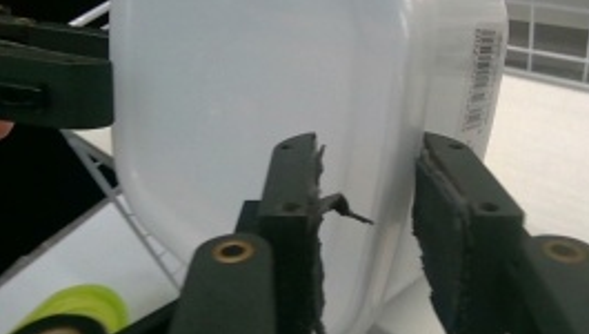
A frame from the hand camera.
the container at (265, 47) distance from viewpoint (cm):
13.5
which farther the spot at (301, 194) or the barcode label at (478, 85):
barcode label at (478, 85)
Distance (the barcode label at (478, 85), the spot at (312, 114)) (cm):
4.9
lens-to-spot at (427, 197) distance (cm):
8.9
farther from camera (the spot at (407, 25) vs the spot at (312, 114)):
spot at (312, 114)
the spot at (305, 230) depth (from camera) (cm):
7.5
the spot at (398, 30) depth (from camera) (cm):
9.3
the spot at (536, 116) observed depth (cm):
21.1
